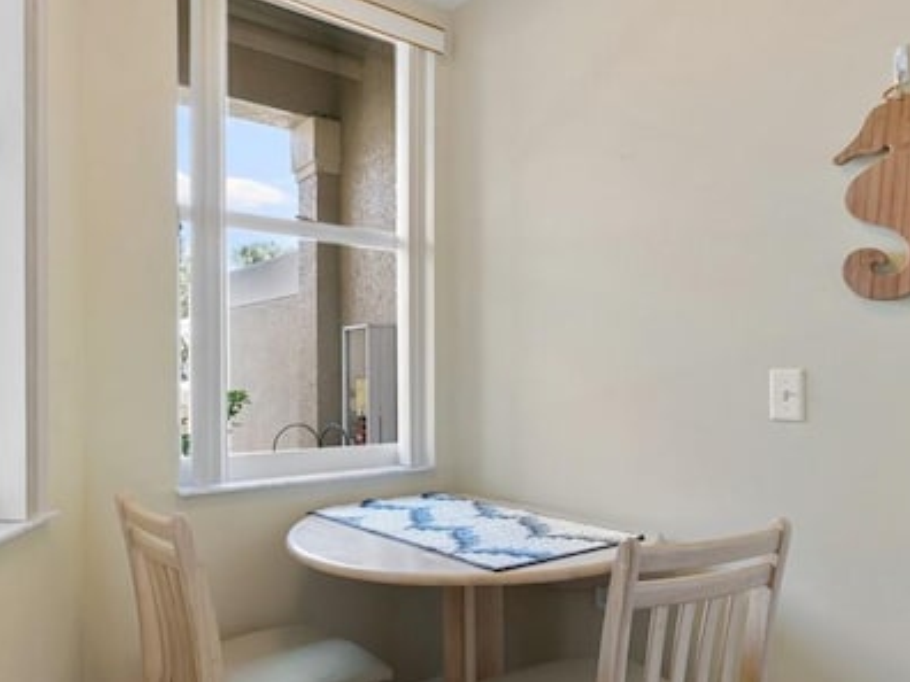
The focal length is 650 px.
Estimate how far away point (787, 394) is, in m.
1.576
